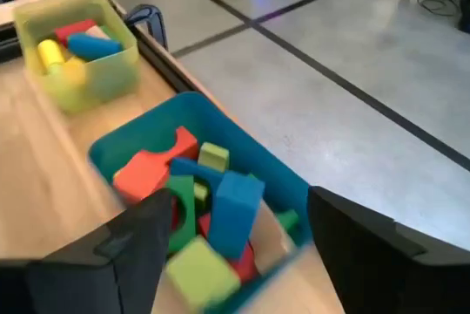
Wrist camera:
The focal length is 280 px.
robot gripper, avoid the green block near x=204, y=277: which vertical image direction?
=> up
Measured from the camera's view, what's the offset of the green block near x=204, y=277 from the blue rectangular block near x=237, y=200 in left/right, up/down and forward/back?
=> left by 0.8 inches / down by 1.8 inches / back by 0.5 inches
